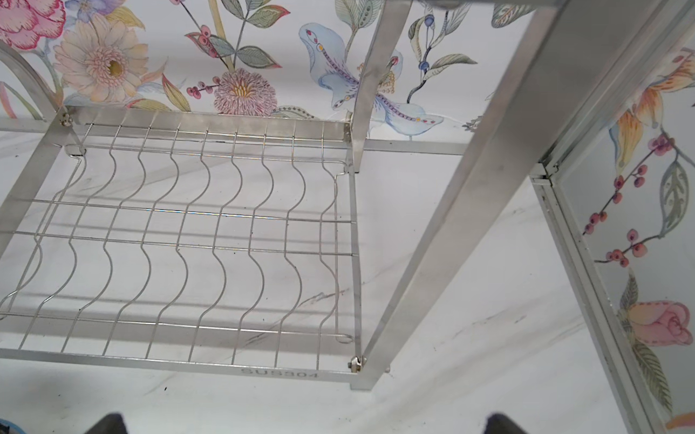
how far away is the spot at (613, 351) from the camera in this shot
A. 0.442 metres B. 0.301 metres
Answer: A
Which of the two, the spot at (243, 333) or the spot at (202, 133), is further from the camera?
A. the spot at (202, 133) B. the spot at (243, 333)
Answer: A
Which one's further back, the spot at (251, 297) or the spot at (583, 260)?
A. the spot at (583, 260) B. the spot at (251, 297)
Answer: A
